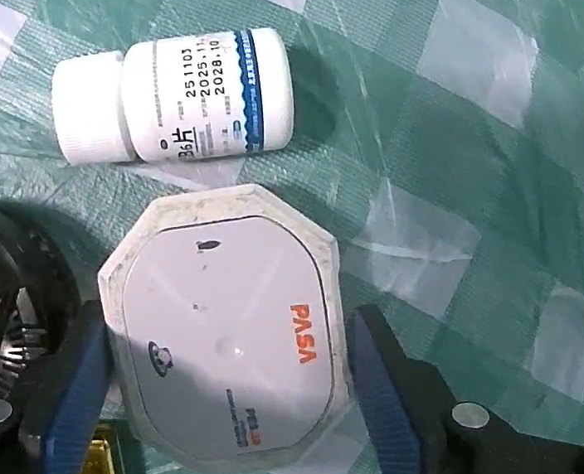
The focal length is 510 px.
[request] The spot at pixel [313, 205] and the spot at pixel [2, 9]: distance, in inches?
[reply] 3.9 inches
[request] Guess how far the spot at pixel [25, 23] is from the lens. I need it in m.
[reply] 0.113 metres
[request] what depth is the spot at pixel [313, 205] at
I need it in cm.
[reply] 12.7 centimetres
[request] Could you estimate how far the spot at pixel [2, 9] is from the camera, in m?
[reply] 0.111 metres
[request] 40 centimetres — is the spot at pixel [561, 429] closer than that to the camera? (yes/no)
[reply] yes
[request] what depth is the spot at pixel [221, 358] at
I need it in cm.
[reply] 10.6 centimetres
